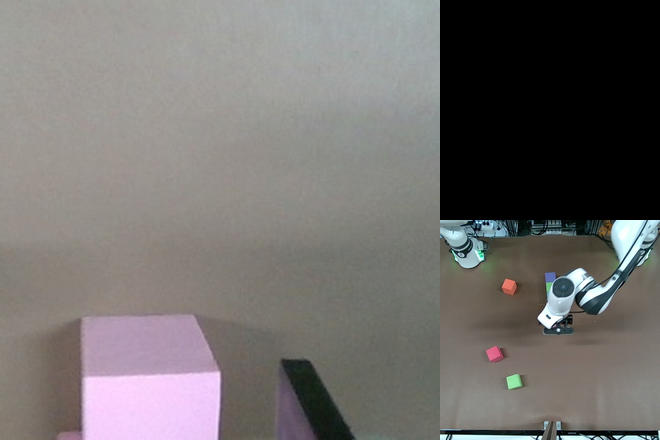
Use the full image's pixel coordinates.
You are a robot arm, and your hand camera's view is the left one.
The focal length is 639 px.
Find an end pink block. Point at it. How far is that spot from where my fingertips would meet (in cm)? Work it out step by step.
Where the fingertips would meet: at (91, 390), depth ≈ 16.4 cm
End pink block: at (149, 406), depth ≈ 25.8 cm
Ahead = object depth - fingertip depth = 25.8 - 16.4 = 9.4 cm
Right of the fingertips ≈ 1.8 cm
Down from the fingertips ≈ 4.2 cm
Straight-line distance = √(ahead² + right² + down²) = √(9.4² + 1.8² + 4.2²) = 10.5 cm
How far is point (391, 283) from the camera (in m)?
0.329
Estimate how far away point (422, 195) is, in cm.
32.5
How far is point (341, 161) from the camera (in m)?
0.320
